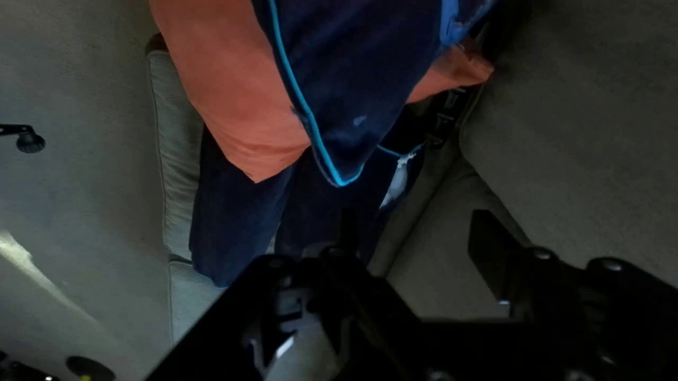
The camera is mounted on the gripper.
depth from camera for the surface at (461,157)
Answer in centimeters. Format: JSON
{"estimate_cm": 66.8}
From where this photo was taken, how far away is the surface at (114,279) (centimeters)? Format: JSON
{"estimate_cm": 204.6}
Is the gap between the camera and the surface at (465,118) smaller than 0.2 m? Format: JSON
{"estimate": false}
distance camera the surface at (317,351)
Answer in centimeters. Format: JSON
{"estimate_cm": 117.5}
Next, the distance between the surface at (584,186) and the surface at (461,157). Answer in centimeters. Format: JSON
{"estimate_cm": 30.2}
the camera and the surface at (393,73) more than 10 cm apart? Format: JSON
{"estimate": true}
